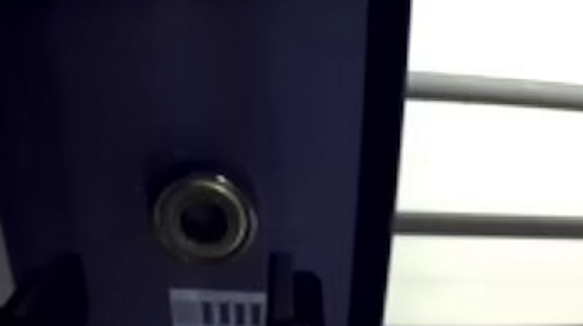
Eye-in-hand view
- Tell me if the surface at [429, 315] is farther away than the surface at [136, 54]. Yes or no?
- yes
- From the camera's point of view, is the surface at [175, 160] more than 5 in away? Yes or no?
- yes
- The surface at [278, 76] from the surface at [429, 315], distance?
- 4.3 in
